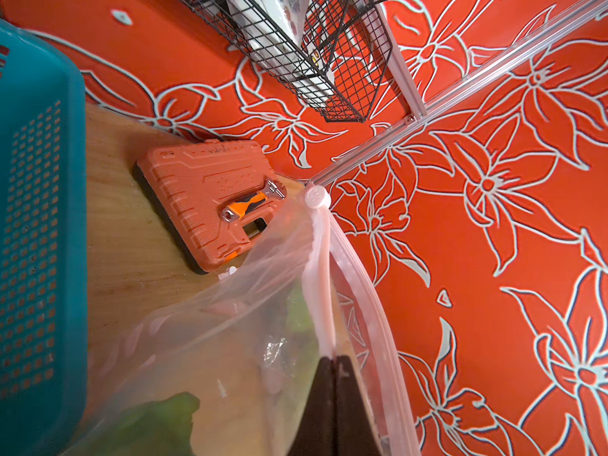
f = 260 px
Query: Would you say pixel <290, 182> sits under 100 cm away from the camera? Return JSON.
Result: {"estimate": true}
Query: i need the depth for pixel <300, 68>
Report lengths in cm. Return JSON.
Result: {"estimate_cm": 27.7}
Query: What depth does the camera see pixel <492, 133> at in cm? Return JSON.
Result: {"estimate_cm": 57.9}
